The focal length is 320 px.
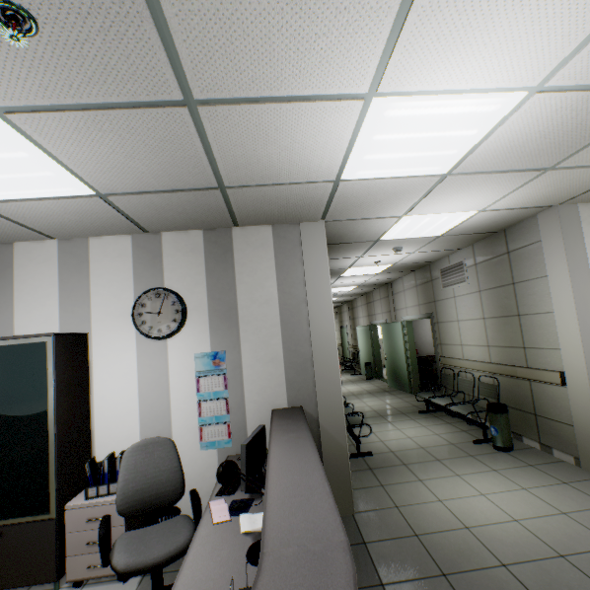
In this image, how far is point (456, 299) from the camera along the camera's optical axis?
633 cm

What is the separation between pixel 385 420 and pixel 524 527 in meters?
3.74

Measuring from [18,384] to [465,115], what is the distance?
4175mm

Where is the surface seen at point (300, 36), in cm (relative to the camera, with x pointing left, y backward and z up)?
(-2, -141, 113)

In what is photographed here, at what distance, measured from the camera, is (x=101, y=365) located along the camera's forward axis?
3.45 meters

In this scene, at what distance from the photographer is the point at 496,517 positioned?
3.06 meters

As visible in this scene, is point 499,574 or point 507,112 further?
point 499,574

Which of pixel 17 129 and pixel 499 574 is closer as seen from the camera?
pixel 17 129

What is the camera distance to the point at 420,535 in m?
2.92

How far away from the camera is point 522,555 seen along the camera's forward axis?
2.54 m

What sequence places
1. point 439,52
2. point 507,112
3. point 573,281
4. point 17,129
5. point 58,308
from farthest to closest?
point 573,281
point 58,308
point 507,112
point 17,129
point 439,52

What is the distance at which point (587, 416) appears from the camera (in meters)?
3.72

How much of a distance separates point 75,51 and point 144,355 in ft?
9.18

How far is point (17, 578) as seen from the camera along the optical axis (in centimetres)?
265

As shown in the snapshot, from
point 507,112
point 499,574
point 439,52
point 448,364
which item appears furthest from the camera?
point 448,364

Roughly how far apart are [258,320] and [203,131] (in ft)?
6.80

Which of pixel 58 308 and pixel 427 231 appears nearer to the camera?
pixel 58 308

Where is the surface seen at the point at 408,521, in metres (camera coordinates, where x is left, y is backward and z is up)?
(-1.16, -3.14, -2.30)

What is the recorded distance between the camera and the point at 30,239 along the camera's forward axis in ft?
11.5

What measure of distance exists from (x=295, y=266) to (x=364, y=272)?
4.22 m

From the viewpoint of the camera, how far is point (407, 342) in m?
8.84

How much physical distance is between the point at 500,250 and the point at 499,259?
0.16 metres

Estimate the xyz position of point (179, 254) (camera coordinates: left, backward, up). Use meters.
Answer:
(1.33, -3.65, 0.47)
